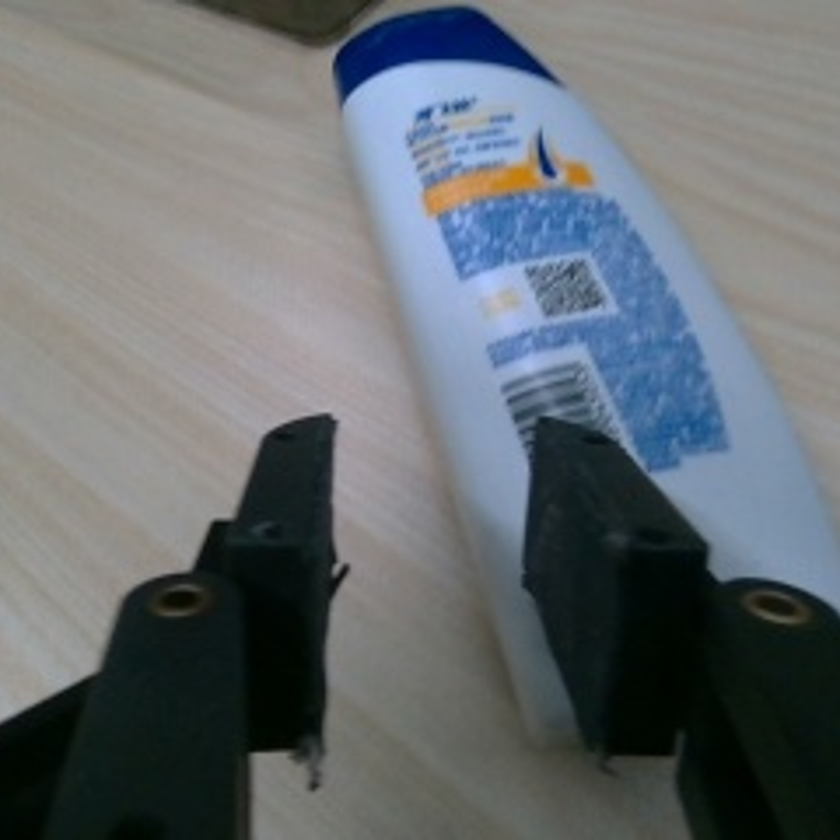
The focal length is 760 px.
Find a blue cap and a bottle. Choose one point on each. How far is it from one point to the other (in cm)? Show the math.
Blue cap: at (400, 36), depth ≈ 18.4 cm
Bottle: at (565, 313), depth ≈ 13.5 cm
Offset across the image ≈ 7.8 cm
Depth offset = 18.4 - 13.5 = 4.9 cm
Straight-line distance = sqrt(offset across the image^2 + depth offset^2) = sqrt(7.8^2 + 4.9^2) = 9.2 cm
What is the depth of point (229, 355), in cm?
18.7
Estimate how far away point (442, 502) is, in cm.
15.9
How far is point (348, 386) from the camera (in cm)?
17.7
